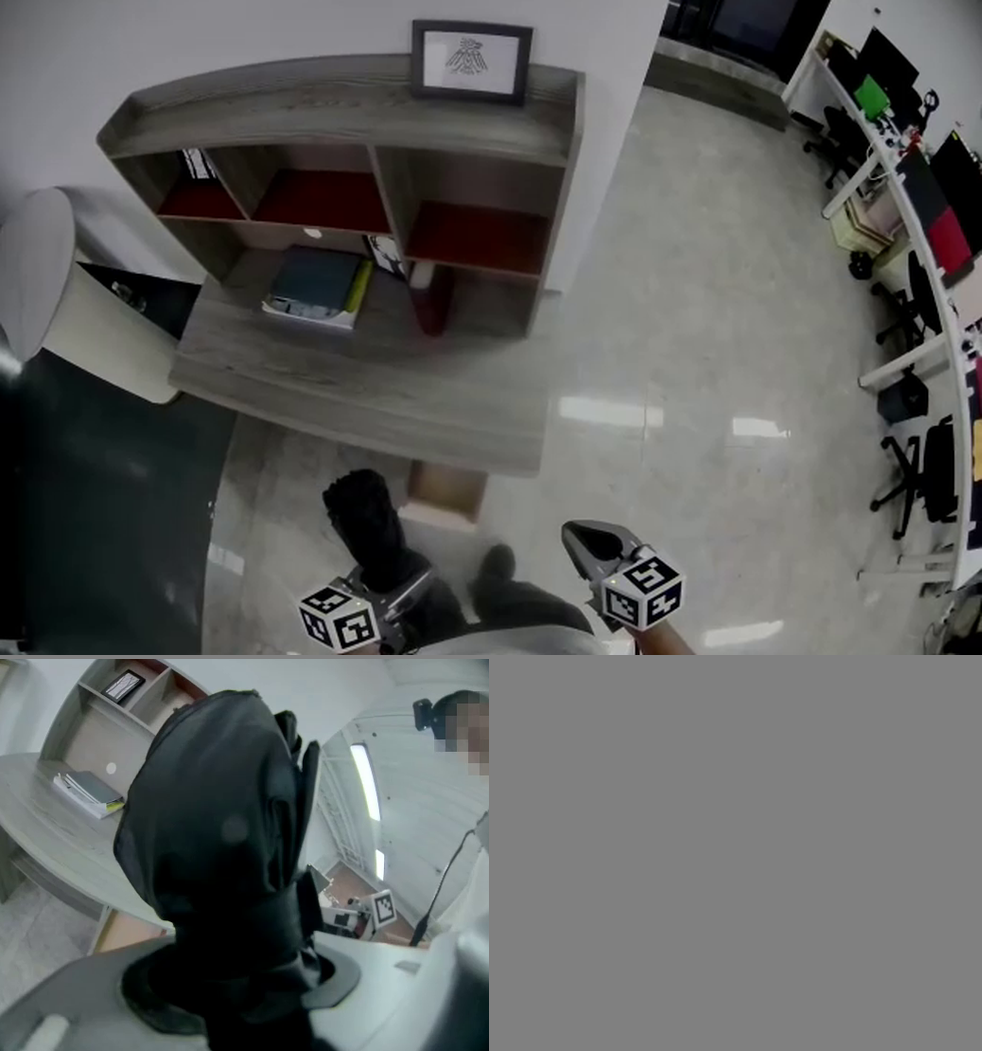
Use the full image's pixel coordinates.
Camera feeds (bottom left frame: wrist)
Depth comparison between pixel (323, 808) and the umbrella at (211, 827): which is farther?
pixel (323, 808)
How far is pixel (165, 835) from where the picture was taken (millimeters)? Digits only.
71
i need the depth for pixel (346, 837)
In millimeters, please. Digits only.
3840
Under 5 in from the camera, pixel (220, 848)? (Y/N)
Y
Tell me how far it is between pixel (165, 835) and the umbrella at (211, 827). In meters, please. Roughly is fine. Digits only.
0.03
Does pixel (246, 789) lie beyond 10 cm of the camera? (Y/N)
N
